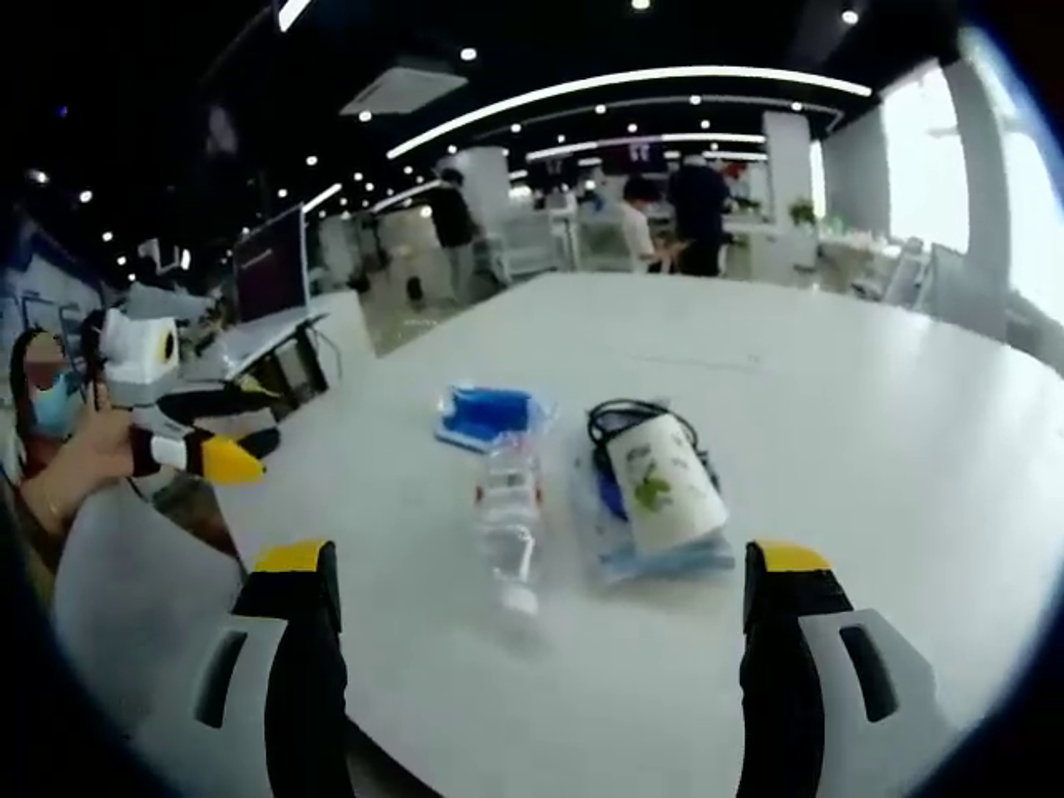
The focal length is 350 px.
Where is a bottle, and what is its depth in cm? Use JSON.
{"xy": [511, 486], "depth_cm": 25.5}
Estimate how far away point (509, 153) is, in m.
4.477
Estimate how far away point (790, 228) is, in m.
2.338
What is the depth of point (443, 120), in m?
3.567
